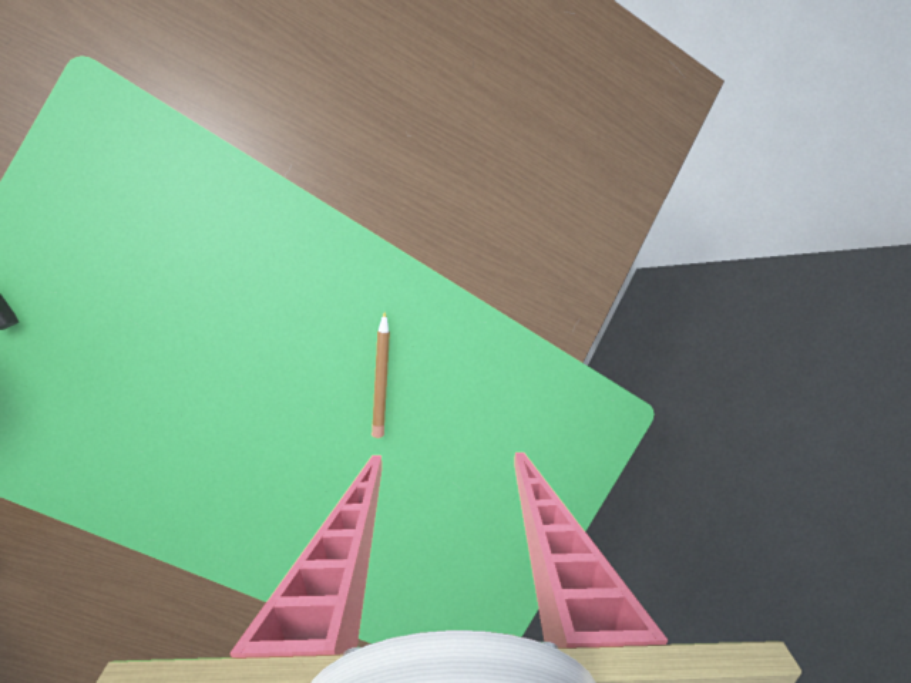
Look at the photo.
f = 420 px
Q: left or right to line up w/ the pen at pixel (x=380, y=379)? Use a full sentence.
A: Aligning the TCP with the pen at pixel (x=380, y=379) requires a shift to the left.
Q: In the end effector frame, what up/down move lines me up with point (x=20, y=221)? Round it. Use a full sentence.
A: Aligning the fingers with point (x=20, y=221), as seen in the wrist camera, takes a vertical move of 4 centimetres up.
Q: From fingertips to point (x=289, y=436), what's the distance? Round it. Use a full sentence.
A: Measured at the fingertips, my distance to point (x=289, y=436) is 27 centimetres.
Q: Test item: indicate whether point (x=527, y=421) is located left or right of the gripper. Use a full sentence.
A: The side of the gripper that point (x=527, y=421) is on is the right.
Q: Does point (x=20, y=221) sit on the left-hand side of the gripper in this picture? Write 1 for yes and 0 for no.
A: 1
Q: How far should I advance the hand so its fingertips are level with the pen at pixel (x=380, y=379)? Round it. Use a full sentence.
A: Counting only the direction the gripper points, the pen at pixel (x=380, y=379) is ahead of the jaw tips by 20 centimetres.
